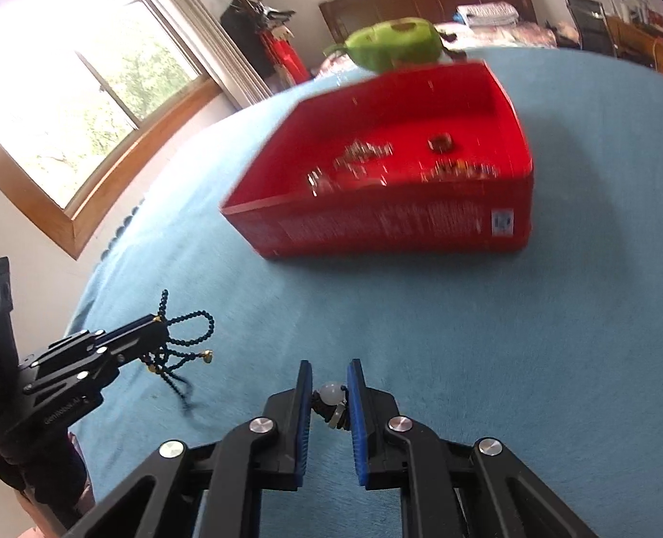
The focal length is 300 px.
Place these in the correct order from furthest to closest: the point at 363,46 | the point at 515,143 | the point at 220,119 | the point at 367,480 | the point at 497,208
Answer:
the point at 220,119 → the point at 363,46 → the point at 515,143 → the point at 497,208 → the point at 367,480

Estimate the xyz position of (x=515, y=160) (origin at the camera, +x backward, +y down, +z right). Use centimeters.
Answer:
(-19.5, -9.2, 14.9)

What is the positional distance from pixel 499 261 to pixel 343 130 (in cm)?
28.8

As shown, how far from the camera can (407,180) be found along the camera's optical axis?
163mm

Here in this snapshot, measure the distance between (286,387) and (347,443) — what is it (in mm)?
62

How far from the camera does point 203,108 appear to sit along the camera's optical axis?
1599mm

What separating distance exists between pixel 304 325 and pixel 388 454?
6.33 inches

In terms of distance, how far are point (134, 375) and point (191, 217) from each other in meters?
0.263

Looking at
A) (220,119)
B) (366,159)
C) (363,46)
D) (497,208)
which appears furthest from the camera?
(220,119)

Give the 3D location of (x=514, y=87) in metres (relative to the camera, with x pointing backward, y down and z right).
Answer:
(-0.297, -0.261, 0.254)

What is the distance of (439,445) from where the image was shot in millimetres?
61

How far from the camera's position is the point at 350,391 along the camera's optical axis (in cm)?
9.4

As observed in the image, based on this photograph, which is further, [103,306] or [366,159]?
[103,306]

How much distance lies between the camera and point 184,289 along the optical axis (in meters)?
0.324

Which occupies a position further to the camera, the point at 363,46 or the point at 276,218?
the point at 363,46

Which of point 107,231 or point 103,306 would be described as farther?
point 107,231

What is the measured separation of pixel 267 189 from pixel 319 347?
0.182 meters

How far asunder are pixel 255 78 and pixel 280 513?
2295 millimetres

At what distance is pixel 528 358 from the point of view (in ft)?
0.450

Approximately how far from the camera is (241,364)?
0.733 ft

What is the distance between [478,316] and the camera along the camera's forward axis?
0.167m

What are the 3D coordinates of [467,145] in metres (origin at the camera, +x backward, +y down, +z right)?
(-0.264, -0.131, 0.140)

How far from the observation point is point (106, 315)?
411 mm
